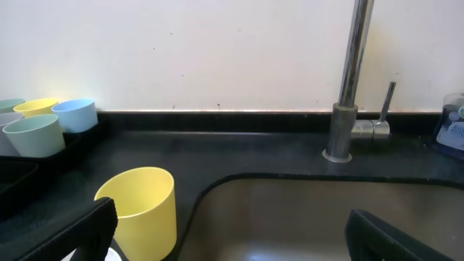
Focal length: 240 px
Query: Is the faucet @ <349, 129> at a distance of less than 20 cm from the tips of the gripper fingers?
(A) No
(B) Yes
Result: (A) No
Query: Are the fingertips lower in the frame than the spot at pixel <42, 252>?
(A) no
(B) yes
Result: (A) no
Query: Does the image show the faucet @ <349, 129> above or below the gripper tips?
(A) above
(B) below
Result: (A) above
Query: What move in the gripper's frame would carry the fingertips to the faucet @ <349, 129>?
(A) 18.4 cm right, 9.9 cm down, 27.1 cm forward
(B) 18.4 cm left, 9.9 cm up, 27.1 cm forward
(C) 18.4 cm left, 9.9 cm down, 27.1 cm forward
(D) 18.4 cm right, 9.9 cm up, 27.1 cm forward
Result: (A) 18.4 cm right, 9.9 cm down, 27.1 cm forward
